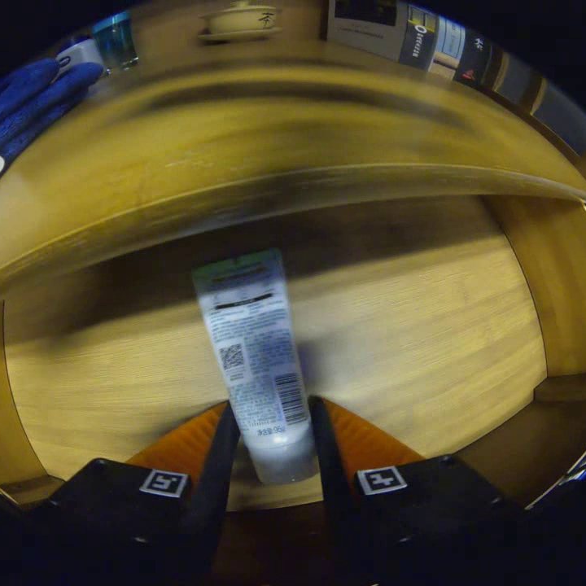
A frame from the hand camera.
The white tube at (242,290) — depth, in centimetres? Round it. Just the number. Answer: 12
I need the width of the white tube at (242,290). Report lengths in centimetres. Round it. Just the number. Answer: 3
